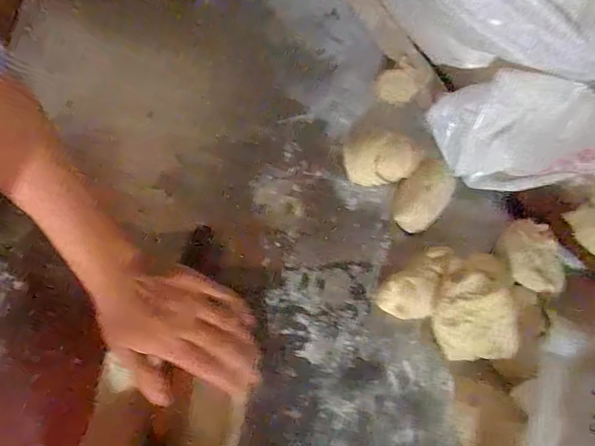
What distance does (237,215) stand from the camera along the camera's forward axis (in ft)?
1.597

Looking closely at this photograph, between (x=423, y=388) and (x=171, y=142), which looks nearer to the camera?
(x=423, y=388)

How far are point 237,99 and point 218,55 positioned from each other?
8.0cm

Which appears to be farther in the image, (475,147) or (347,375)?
(475,147)

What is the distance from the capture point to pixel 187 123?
545 millimetres

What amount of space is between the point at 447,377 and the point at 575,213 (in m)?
0.201

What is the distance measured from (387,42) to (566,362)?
40.3cm

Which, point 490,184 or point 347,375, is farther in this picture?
point 490,184

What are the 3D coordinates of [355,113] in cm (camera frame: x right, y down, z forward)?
(7.1, -13.4, 54.0)

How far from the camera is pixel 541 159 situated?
0.441 meters

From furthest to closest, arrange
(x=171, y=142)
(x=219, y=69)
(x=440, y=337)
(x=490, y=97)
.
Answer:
(x=219, y=69) → (x=171, y=142) → (x=490, y=97) → (x=440, y=337)

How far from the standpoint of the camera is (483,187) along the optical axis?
1.564 feet

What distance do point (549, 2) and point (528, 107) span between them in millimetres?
94

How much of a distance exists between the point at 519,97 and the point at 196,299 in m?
0.364

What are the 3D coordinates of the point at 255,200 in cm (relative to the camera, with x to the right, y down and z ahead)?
(-4.7, -2.5, 49.4)

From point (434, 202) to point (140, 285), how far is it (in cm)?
29.9

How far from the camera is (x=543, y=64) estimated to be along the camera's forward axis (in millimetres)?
417

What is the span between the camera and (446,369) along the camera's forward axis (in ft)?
1.363

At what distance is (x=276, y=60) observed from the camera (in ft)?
1.893

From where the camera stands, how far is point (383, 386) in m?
0.412

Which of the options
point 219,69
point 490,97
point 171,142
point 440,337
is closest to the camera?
point 440,337

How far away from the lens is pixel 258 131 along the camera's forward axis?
533 mm

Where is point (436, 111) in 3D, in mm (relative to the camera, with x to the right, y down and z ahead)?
(145, -116, 461)
